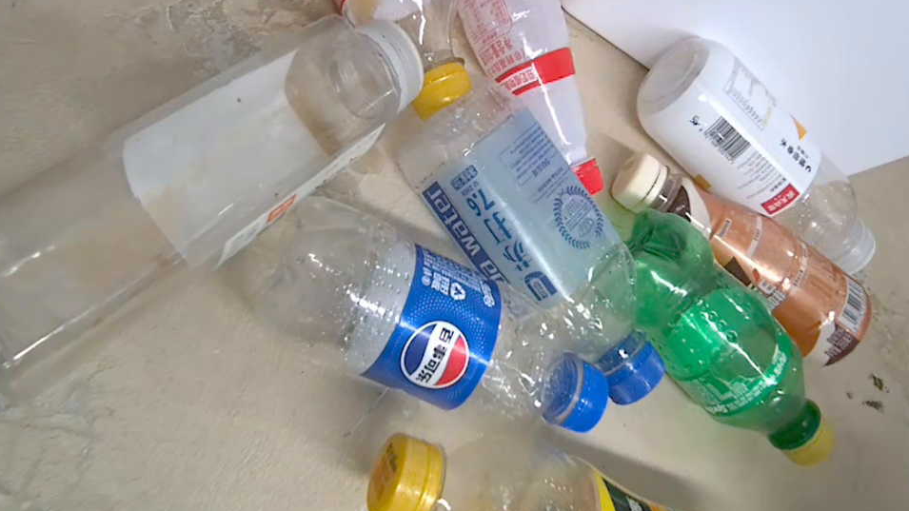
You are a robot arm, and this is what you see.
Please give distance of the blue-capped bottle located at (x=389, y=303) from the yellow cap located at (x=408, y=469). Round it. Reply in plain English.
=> Taking depth into account, the blue-capped bottle located at (x=389, y=303) and the yellow cap located at (x=408, y=469) are 6 cm apart.
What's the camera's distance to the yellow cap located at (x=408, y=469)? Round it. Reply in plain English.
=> The yellow cap located at (x=408, y=469) is at a depth of 23 cm.
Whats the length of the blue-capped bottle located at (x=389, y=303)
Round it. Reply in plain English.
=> In real life, the blue-capped bottle located at (x=389, y=303) is about 16 cm long.
